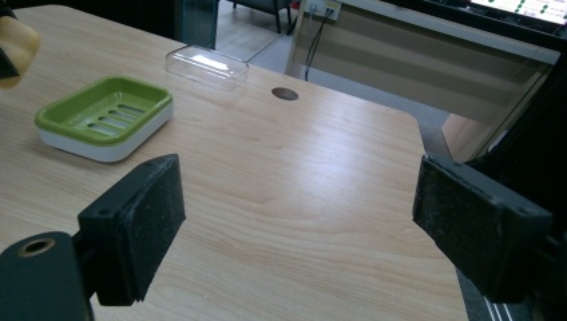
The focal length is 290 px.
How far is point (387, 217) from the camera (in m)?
0.335
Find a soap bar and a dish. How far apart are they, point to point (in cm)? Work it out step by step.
Soap bar: pixel (16, 40), depth ≈ 26.3 cm
Dish: pixel (106, 117), depth ≈ 35.1 cm
Offset across the image ≈ 6.2 cm
Depth offset = 35.1 - 26.3 = 8.8 cm
Straight-line distance = √(offset across the image² + depth offset²) = √(6.2² + 8.8²) = 10.8 cm
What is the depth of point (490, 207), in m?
0.069
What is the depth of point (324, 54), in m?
1.544
